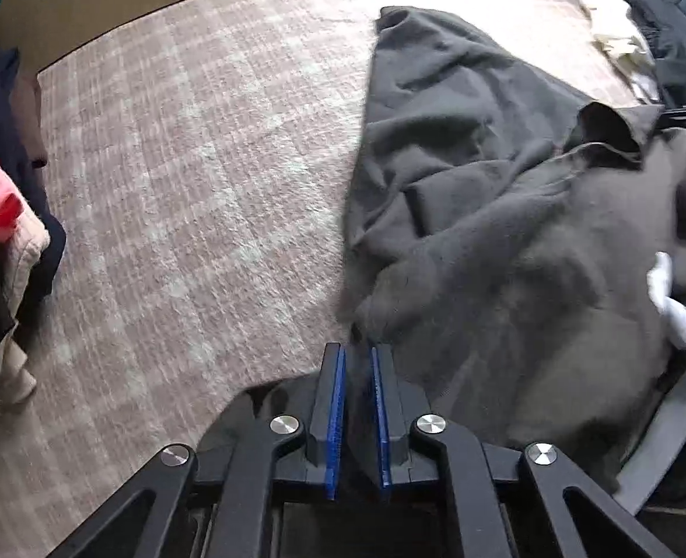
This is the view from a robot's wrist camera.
Query: How big is the depth gap between the checked carpet at x=203, y=168 and pixel x=260, y=464, in cm? A rough figure will do.
Result: The checked carpet at x=203, y=168 sits 16 cm further back.
Query: How far is pixel x=302, y=253 from where the picture was taken, in cm? A rough figure will do.
Result: It's about 23 cm away.
Query: Which is more close to camera, pixel x=170, y=355 or pixel x=324, y=450?
Result: Pretty sure it's pixel x=324, y=450.
Query: I want to know how far the checked carpet at x=203, y=168 is from pixel x=170, y=355. [cm] A rough figure will do.
Result: About 13 cm apart.
Query: dist pixel x=206, y=170 to pixel x=153, y=70, in cm? A rough figure will do.
Result: It's about 13 cm.
Query: Tell me if pixel x=206, y=170 is beyond 50 cm from the camera. (Y/N)
Result: N
